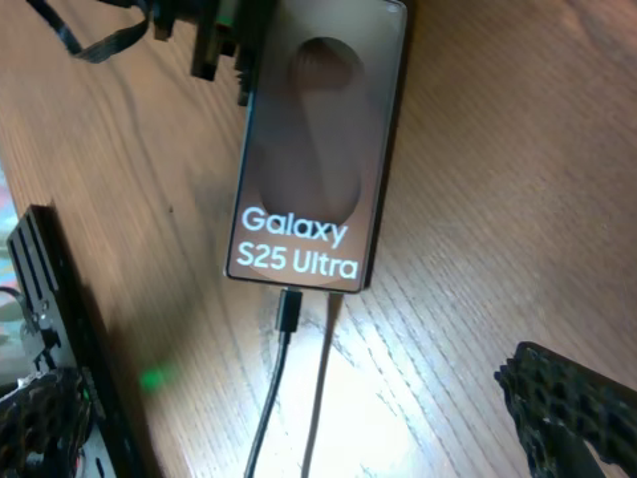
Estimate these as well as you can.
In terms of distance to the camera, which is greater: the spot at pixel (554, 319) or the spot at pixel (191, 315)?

the spot at pixel (191, 315)

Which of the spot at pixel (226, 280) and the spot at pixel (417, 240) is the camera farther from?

the spot at pixel (226, 280)

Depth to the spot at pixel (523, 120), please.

21.3 cm

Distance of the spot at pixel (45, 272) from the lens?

37.6 cm

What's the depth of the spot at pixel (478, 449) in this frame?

21.2 cm

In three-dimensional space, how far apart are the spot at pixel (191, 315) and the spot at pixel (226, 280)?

4.2 cm

